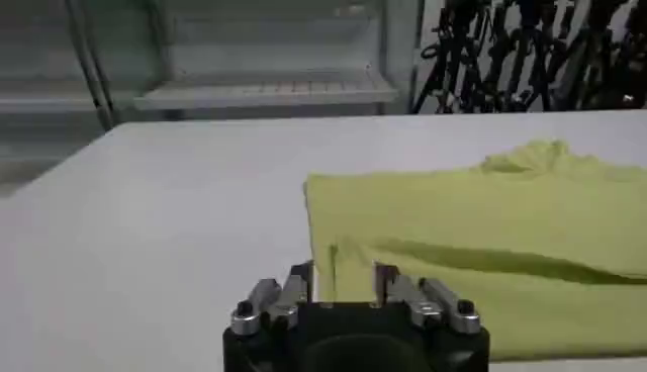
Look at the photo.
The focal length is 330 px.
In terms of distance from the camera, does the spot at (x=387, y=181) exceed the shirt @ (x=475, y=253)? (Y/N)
Y
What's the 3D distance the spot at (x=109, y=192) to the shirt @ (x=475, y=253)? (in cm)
46.6 cm
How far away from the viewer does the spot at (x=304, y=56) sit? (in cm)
140.8 cm
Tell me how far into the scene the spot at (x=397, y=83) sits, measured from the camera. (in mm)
1138 mm
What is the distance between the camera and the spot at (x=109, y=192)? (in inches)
18.0 in
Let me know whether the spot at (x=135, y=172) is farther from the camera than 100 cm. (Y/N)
N
